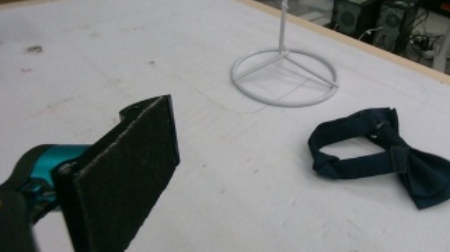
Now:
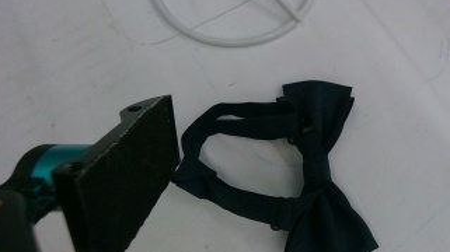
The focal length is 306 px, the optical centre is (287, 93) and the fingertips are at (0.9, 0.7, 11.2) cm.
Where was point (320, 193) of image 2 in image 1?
[409, 150]
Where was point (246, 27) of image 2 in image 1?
[307, 96]
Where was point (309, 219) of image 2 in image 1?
[411, 168]
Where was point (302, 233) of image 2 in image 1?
[412, 178]
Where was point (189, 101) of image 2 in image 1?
[294, 135]
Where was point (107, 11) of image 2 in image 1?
[213, 102]
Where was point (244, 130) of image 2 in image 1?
[344, 133]
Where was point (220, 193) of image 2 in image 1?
[348, 168]
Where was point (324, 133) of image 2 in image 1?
[391, 124]
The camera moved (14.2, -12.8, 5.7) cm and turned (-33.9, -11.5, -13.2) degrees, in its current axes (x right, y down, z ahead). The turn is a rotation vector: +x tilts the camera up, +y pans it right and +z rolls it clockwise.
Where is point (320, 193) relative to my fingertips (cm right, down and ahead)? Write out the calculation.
Match in image 1: (409, 150)
Lens distortion: small
With the camera's turn undone = (409, 150) rotated by (33.9, 11.5, 13.2) degrees = (499, -1)
Disparity in y = -1 - 193 = -194 px
Pixels from centre = -1 - 93 = -94 px
Depth = (focal length × move down - pixels from centre × move ahead) / disparity = (306 × (-12.8) - (-94) × 5.7) / (-194) = (-3916.8 - (-535.8)) / (-194) = -3381 / (-194) = 17.4 cm
Right of the camera = (x - centre x) × depth / focal length = (320 - 287) × 17.4 / 306 = 1.9 cm
Down from the camera = (y - centre y) × depth / focal length = (193 - 93) × 17.4 / 306 = 5.7 cm
Offset = (right, down, depth) - fingertips = (1.9, 5.7, 17.4) - (0.9, 0.7, 11.2) = (1.0, 5.0, 6.2) cm
Would closing now pinch that exact spot? no
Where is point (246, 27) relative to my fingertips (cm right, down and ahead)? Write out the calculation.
Match in image 1: (307, 96)
Lens distortion: small
With the camera's turn undone = (307, 96) rotated by (33.9, 11.5, 13.2) degrees = (405, -96)
Disparity in x = 405 - 246 = 159 px
Pixels from centre = 405 - 287 = 118 px
Depth = (focal length × move right - pixels from centre × move ahead) / disparity = (306 × 14.2 - 118 × 5.7) / 159 = (4345.2 - 672.6) / 159 = 3672.6 / 159 = 23.1 cm
Right of the camera = (x - centre x) × depth / focal length = (246 - 287) × 23.1 / 306 = -3.1 cm
Down from the camera = (y - centre y) × depth / focal length = (27 - 93) × 23.1 / 306 = -5.0 cm
Offset = (right, down, depth) - fingertips = (-3.1, -5.0, 23.1) - (0.9, 0.7, 11.2) = (-4.0, -5.7, 11.9) cm
Would closing now pinch that exact spot? no
